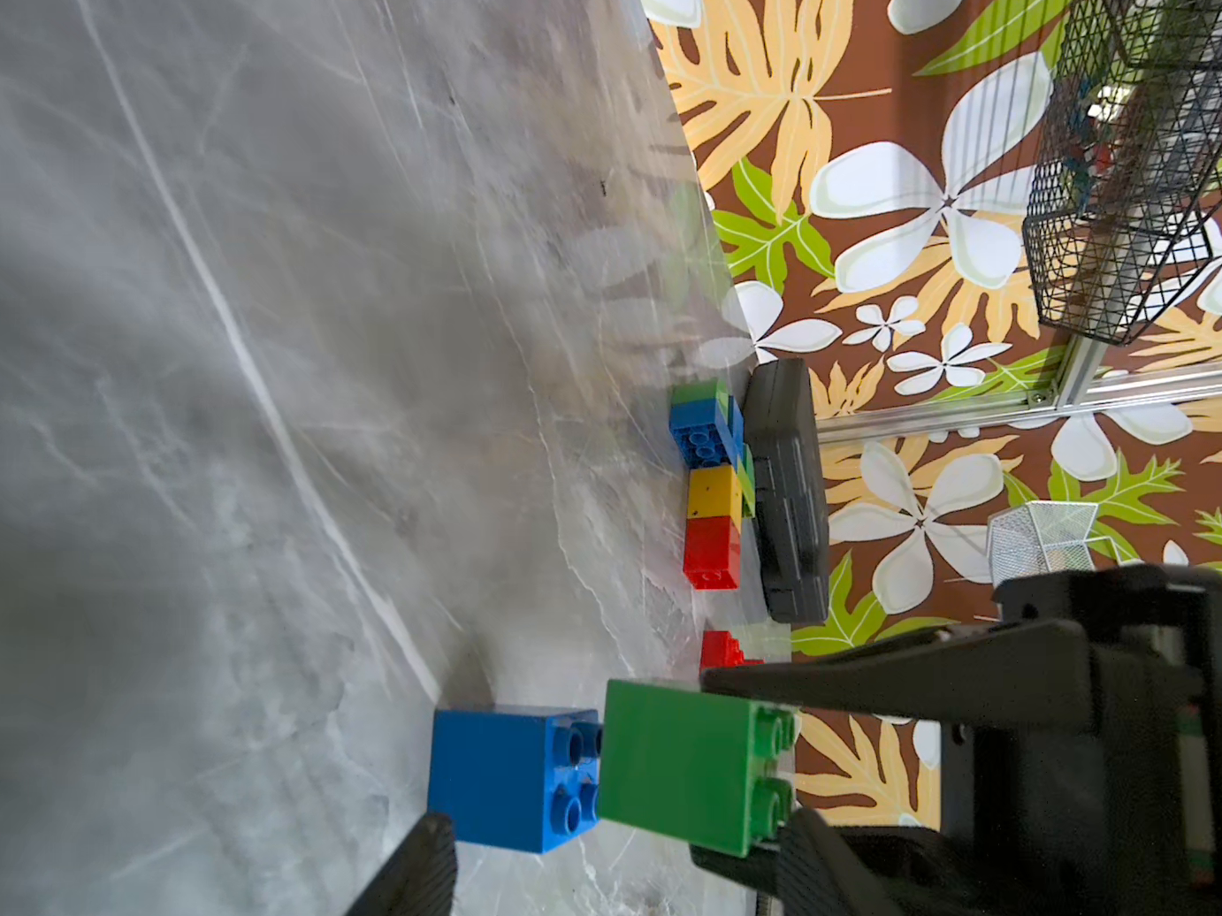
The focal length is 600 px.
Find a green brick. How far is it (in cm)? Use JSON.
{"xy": [695, 749], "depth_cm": 14.0}
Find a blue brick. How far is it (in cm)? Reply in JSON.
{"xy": [512, 782], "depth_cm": 15.9}
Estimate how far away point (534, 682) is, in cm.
22.4
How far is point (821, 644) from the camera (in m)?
0.87
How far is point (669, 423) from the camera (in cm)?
40.1
